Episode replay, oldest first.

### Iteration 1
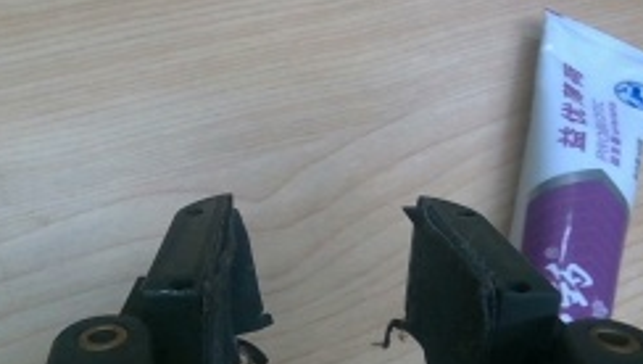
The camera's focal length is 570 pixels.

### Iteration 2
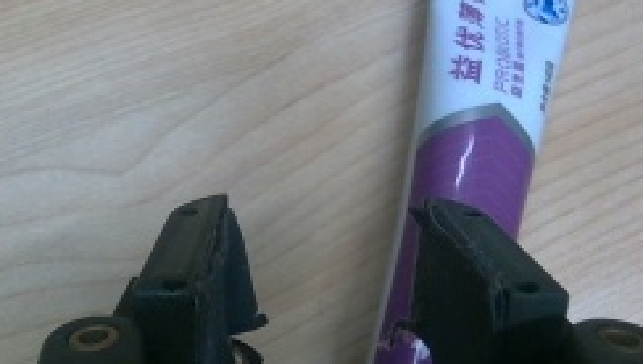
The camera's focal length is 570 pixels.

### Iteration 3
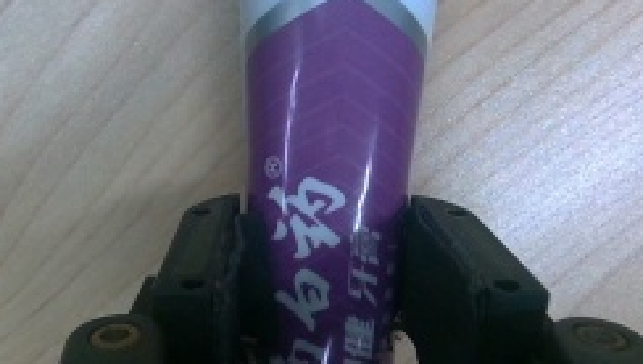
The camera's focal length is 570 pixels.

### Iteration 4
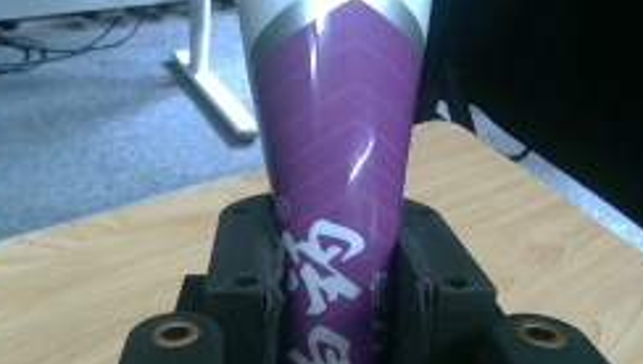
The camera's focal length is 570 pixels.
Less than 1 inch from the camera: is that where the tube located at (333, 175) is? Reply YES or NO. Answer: NO
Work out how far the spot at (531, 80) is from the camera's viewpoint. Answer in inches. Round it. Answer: 56
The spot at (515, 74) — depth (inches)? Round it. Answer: 57
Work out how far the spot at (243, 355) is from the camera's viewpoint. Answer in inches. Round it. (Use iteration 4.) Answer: 3
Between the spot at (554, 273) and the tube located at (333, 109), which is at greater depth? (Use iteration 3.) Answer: spot at (554, 273)
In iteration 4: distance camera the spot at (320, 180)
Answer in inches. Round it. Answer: 3
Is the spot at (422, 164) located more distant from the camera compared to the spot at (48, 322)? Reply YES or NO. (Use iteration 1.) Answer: YES
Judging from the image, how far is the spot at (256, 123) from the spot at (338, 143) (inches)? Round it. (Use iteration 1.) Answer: 1
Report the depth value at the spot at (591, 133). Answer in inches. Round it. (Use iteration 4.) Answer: 51
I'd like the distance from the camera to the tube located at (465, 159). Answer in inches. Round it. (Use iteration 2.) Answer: 6
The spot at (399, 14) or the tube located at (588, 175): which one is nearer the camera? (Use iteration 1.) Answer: tube located at (588, 175)
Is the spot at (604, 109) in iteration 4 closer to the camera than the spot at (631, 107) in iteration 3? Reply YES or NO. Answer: NO
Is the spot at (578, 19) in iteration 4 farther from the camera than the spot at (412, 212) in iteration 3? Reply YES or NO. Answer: YES
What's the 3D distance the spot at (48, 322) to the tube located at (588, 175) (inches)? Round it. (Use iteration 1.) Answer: 6
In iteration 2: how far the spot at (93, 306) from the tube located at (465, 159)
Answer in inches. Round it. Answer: 4
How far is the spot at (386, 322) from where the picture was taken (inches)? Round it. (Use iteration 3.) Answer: 3
